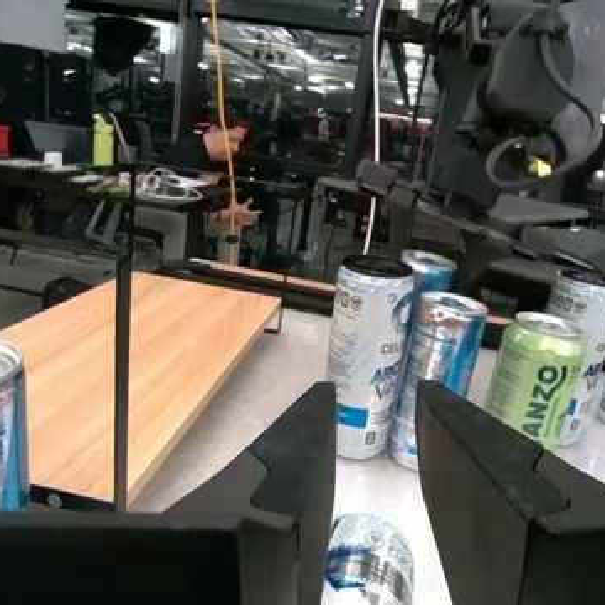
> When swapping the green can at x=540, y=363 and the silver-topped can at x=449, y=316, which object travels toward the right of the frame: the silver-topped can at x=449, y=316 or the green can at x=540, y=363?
the silver-topped can
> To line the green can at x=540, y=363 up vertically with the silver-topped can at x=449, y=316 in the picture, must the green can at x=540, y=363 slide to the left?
yes
